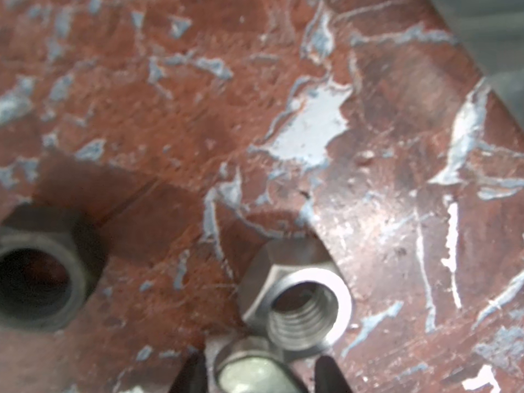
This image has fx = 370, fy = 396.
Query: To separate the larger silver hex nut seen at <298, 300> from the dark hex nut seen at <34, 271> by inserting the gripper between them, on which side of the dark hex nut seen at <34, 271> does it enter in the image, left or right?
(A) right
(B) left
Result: (A)
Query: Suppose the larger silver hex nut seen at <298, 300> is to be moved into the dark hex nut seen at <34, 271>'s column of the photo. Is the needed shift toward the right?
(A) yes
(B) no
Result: (B)
